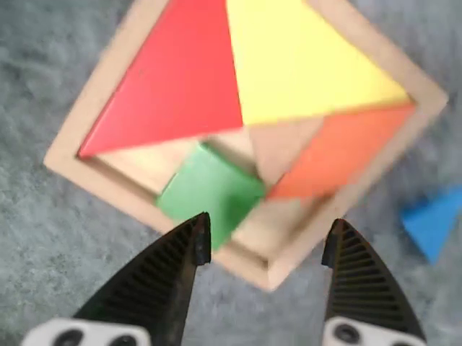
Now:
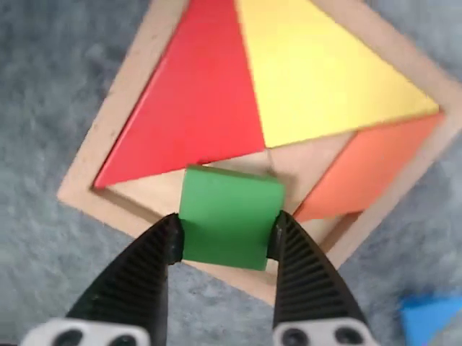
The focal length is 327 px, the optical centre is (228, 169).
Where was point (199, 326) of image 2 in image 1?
[205, 290]
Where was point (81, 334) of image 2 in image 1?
on the gripper
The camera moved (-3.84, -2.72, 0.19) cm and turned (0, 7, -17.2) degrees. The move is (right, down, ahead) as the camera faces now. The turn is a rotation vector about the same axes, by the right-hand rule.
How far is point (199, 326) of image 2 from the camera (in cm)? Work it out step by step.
Same point in image 1: (205, 290)
Lens distortion: small
Corrected for the turn = (205, 290) rotated by (0, -7, 17.2) degrees = (129, 274)
Shift in x = 129 - 199 = -70 px
Pixels from centre = 129 - 228 = -99 px
Depth = (focal length * move right - pixels from centre * move ahead) / shift = (327 * (-3.84) - (-99) * 0.19) / (-70) = (-1255.68 - (-18.81)) / (-70) = -1236.87 / (-70) = 17.7 cm
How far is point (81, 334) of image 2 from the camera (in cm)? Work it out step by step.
Same point in image 1: it moves with the camera, so can't triangulate
Depth: about 7.2 cm
